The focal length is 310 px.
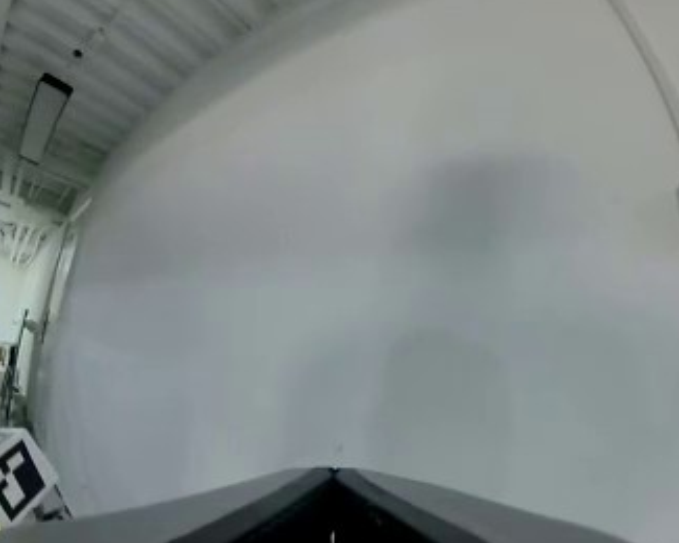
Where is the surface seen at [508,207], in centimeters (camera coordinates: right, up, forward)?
(24.7, 9.8, 43.3)

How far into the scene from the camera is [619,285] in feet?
1.048

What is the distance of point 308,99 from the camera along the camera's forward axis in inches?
31.89

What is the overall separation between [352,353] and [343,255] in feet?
0.585

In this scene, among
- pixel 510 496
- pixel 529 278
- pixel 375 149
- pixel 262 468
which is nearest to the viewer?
pixel 510 496

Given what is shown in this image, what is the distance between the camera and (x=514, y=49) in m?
0.511

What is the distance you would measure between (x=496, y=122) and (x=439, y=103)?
126 millimetres

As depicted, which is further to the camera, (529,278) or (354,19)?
(354,19)

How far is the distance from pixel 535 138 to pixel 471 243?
8.07 inches

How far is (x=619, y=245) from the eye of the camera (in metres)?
0.332

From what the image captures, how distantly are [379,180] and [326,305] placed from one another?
0.251m

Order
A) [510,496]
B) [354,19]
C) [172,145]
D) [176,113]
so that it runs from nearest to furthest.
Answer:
[510,496] → [354,19] → [172,145] → [176,113]

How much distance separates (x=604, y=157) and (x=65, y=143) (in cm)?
347.6

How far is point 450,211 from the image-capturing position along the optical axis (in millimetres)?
483

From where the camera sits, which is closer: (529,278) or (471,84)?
(529,278)

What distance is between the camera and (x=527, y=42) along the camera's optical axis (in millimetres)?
499

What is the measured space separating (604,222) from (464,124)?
0.287 meters

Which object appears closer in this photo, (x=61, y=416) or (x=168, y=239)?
(x=168, y=239)

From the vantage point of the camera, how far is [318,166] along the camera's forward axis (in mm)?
690

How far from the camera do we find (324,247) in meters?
0.602

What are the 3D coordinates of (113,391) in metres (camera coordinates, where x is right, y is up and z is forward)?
(-0.843, -0.426, 0.969)

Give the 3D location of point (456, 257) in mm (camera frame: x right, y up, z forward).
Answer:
(173, 22, 453)

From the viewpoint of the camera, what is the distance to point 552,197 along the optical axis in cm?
40.0
